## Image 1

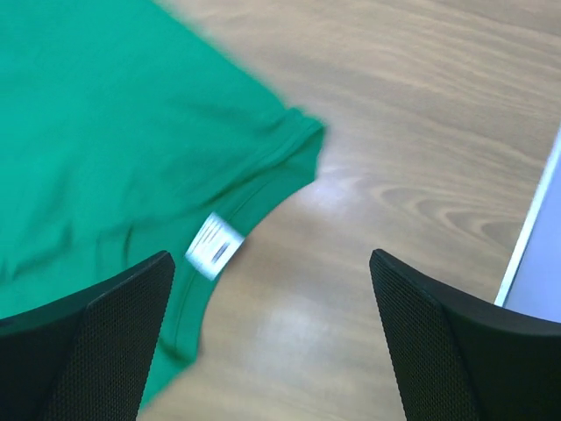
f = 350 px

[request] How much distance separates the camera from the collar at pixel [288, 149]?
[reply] Roughly 24.2 cm.
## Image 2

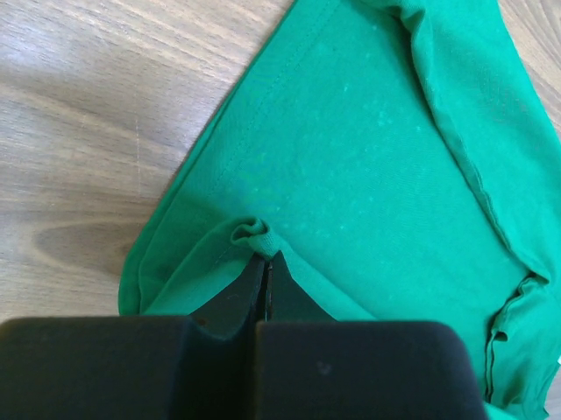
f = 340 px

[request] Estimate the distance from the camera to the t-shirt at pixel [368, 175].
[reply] Roughly 21.7 cm.
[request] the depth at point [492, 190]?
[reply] Roughly 28.1 cm.
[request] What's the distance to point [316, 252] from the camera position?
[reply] Roughly 21.3 cm.
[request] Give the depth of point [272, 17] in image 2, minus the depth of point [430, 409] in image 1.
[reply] 7.3 cm.
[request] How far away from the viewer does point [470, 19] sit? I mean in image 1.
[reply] Roughly 24.2 cm.
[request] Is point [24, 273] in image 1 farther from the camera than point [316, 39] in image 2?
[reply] Yes.
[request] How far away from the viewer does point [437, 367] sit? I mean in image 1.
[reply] Roughly 8.7 cm.
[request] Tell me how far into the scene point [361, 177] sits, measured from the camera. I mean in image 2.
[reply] Roughly 21.4 cm.
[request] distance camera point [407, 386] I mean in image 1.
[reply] Roughly 10.9 cm.
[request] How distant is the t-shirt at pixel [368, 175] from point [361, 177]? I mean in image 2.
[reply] Roughly 0.6 cm.
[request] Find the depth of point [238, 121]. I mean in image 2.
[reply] Roughly 16.7 cm.
